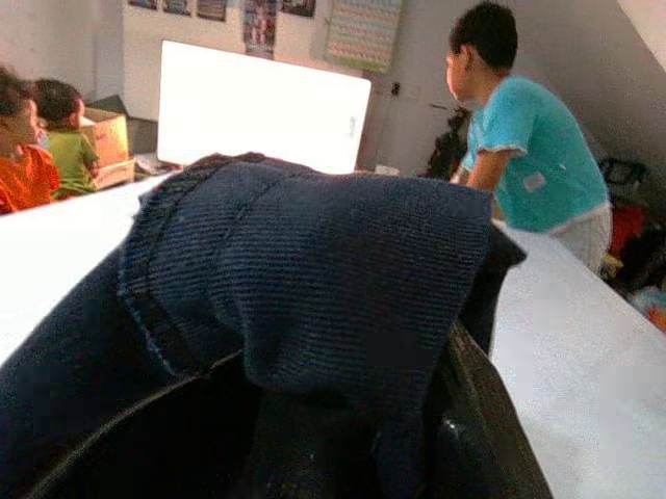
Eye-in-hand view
estimated depth of the spot at (135, 220) (inches):
3
distance from camera to the spot at (104, 387) (inches):
3
the spot at (456, 30) distance from viewpoint (inches):
42
the spot at (274, 405) depth value (inches):
3
real distance the spot at (303, 250) to the spot at (431, 340) (inches):
1
